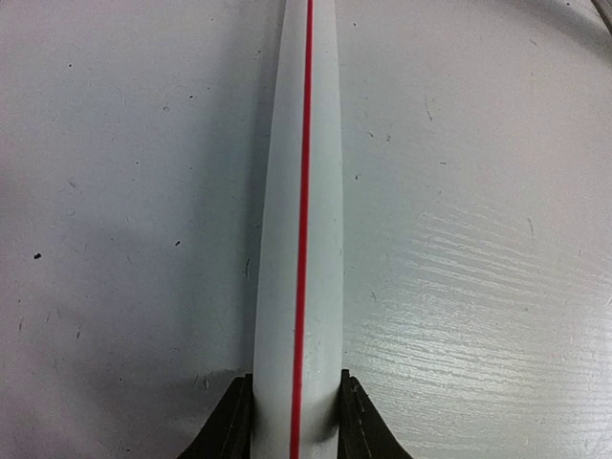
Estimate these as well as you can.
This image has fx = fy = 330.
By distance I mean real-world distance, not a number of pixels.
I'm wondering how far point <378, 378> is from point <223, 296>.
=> around 5.9 centimetres
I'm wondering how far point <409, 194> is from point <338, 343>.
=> around 6.2 centimetres
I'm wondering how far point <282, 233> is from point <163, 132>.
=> around 7.2 centimetres
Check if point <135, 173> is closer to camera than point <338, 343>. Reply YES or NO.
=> NO
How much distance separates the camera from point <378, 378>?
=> around 9.8 centimetres
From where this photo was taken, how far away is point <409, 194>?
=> around 12.0 centimetres
